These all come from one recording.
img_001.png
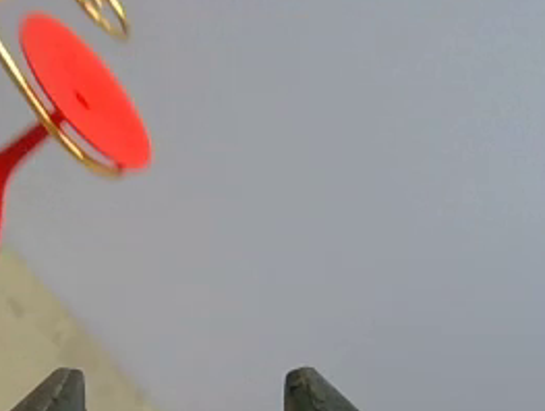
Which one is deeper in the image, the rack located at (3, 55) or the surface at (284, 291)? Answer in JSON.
{"result": "surface at (284, 291)"}

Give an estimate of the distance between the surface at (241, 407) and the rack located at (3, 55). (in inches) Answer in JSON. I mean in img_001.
{"result_in": 26.2}

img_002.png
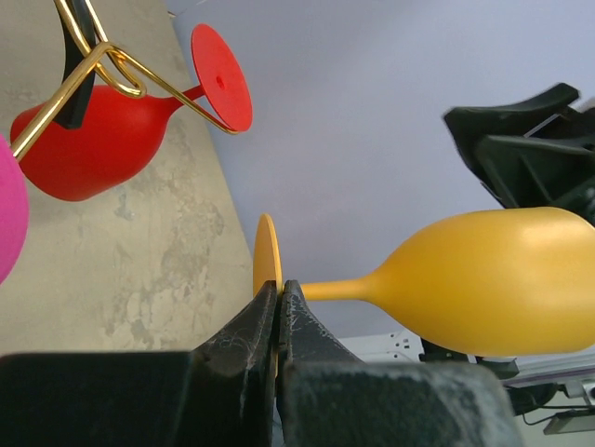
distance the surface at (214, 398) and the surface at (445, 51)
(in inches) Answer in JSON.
{"result_in": 33.0}

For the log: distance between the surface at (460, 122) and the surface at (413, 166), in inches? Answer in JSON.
{"result_in": 20.2}

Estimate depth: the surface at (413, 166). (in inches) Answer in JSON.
{"result_in": 30.7}

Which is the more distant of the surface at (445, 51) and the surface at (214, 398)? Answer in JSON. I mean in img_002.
{"result": "surface at (445, 51)"}

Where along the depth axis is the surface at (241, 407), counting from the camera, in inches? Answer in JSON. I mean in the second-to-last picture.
{"result_in": 35.5}

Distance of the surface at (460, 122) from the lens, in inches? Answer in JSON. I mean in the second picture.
{"result_in": 11.1}

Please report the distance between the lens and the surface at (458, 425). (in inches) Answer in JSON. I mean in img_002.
{"result_in": 1.1}

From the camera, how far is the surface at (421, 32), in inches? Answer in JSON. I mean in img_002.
{"result_in": 29.1}

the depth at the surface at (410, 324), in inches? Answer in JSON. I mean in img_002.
{"result_in": 5.7}

